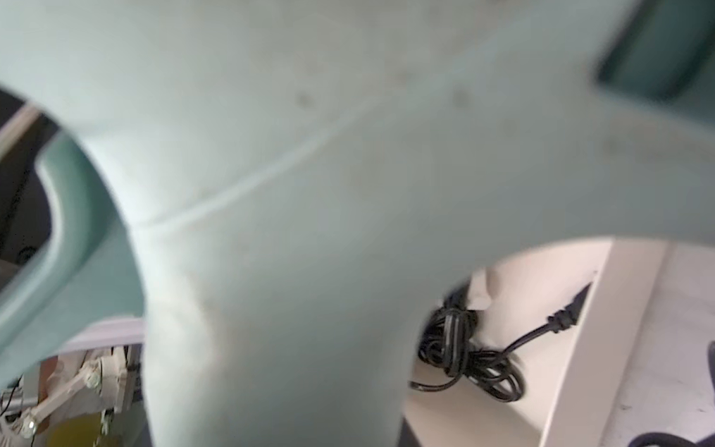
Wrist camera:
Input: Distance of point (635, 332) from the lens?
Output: about 31.6 cm
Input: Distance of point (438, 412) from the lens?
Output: about 38.5 cm
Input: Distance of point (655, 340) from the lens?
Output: about 31.6 cm
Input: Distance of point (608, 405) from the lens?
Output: about 32.9 cm
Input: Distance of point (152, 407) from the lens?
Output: about 6.6 cm
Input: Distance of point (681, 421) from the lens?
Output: about 30.8 cm
